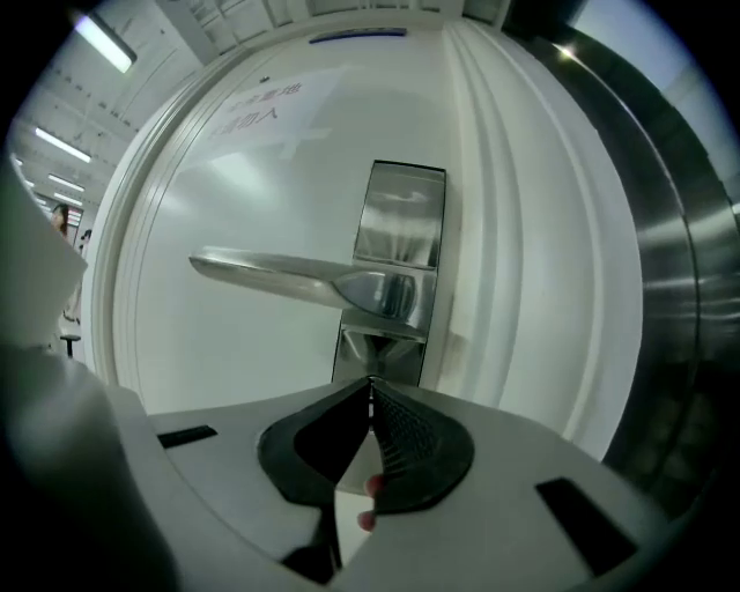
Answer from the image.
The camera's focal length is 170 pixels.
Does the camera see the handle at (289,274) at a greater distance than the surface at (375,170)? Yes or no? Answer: no
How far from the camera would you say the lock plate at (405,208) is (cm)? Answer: 13.6 centimeters
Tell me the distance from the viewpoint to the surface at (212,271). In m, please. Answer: 0.079 meters
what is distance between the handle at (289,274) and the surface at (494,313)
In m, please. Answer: 0.121 meters
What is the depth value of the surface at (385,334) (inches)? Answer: 4.8 inches
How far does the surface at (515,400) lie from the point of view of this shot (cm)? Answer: 8.8 centimeters
